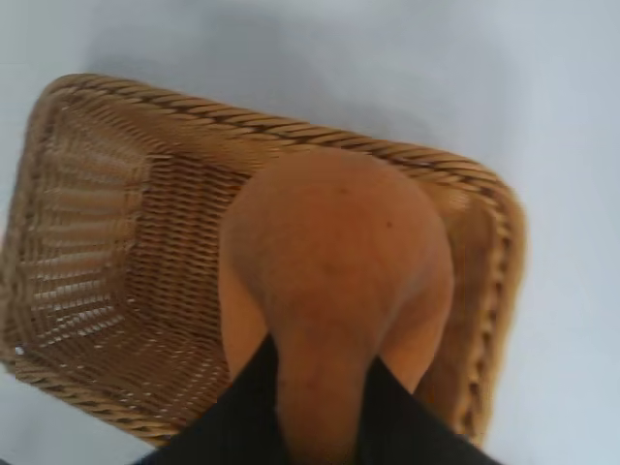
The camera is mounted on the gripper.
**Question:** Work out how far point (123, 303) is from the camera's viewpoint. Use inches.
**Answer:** Looks like 14 inches.

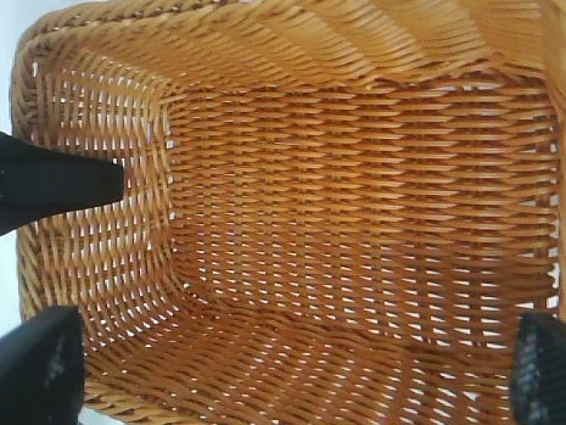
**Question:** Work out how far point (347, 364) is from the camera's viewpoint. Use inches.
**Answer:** Looks like 12 inches.

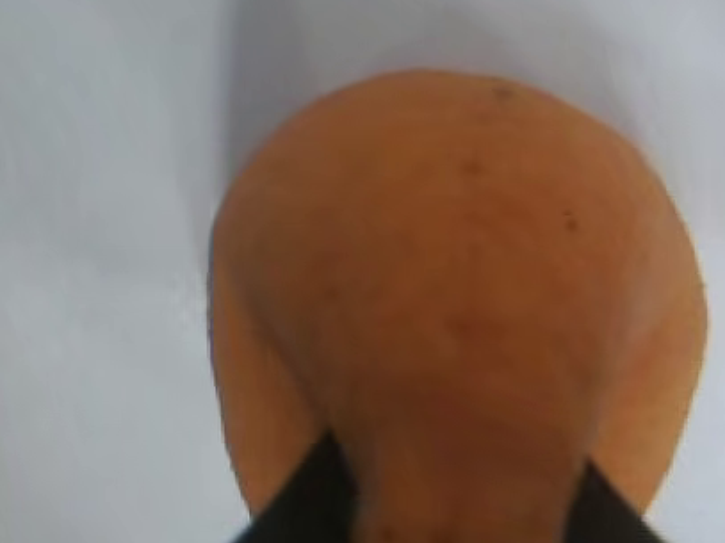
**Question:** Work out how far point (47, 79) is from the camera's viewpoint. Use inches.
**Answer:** Looks like 6 inches.

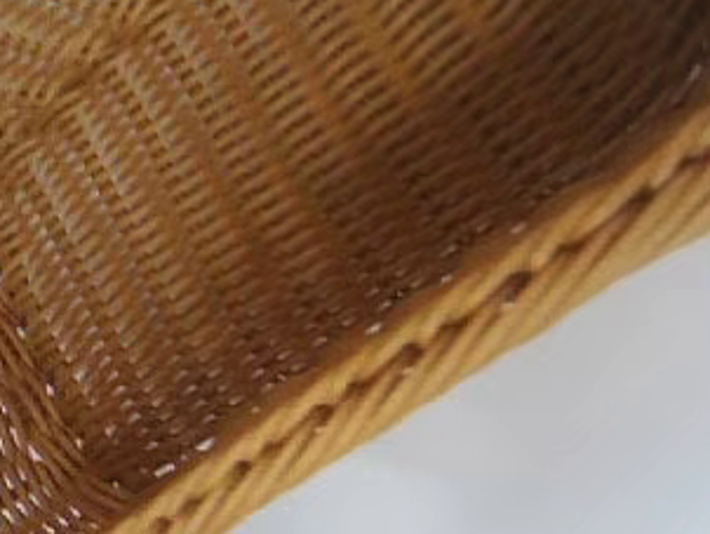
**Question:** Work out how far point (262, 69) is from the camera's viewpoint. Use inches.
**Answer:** Looks like 14 inches.

